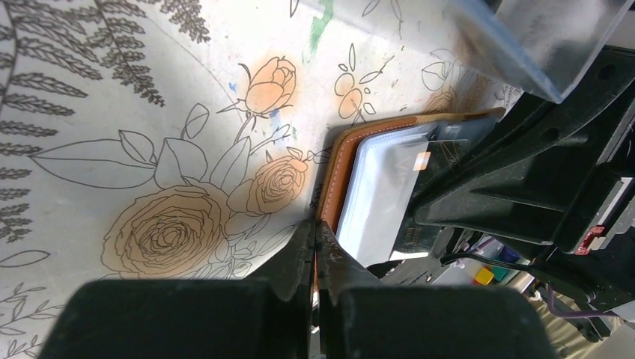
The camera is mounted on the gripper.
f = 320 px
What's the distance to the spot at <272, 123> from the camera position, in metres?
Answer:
0.106 m
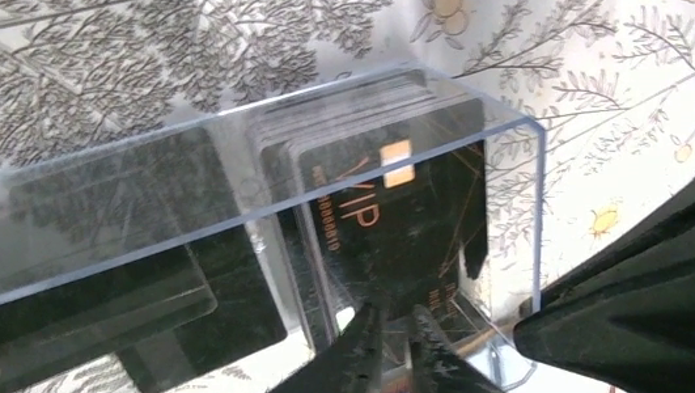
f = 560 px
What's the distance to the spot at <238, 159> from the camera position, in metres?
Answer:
0.151 m
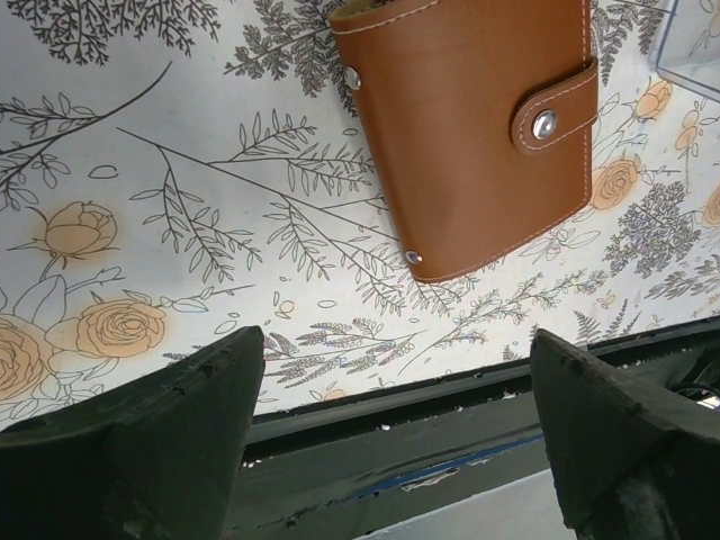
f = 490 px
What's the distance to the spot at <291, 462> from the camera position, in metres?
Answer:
0.253 m
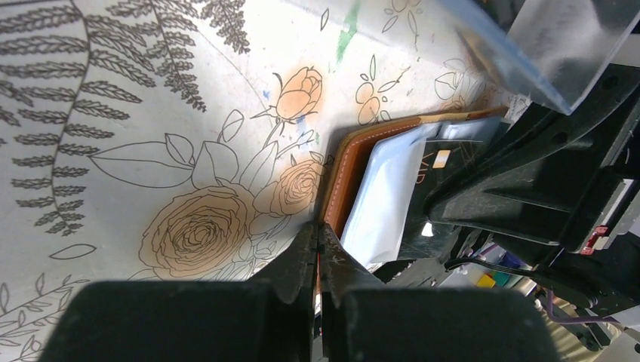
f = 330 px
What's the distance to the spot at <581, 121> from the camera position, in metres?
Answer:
0.167 m
